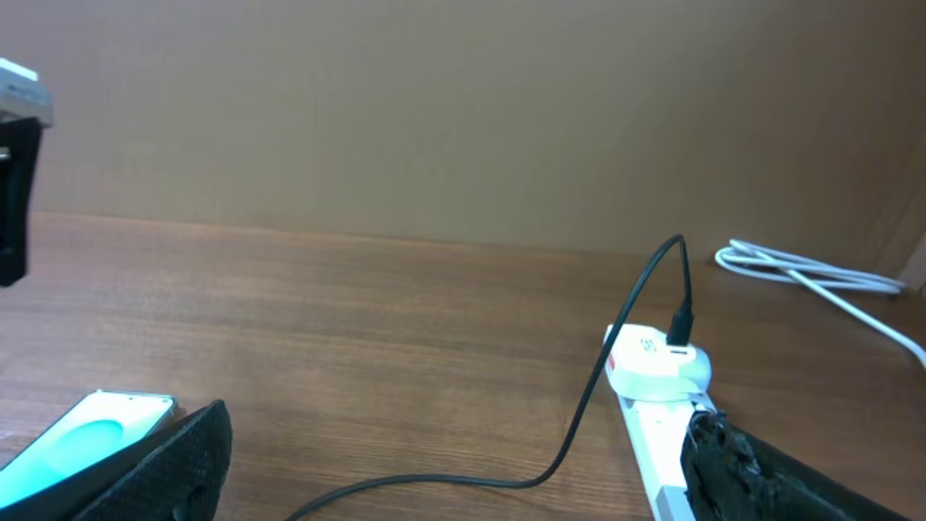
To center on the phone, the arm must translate left.
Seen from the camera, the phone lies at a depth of 32 cm.
